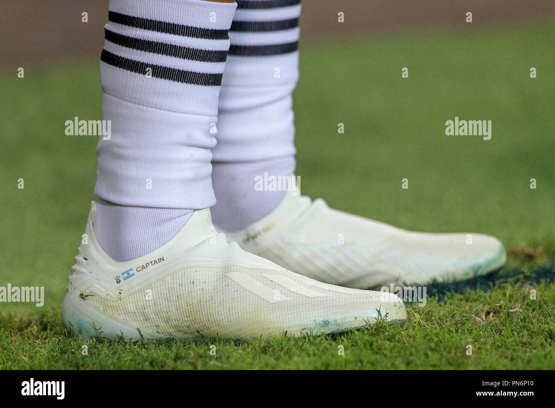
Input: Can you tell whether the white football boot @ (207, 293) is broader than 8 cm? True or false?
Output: true
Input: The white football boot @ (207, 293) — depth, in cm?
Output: 79.9 cm
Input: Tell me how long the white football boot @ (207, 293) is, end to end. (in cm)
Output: 28.0 cm
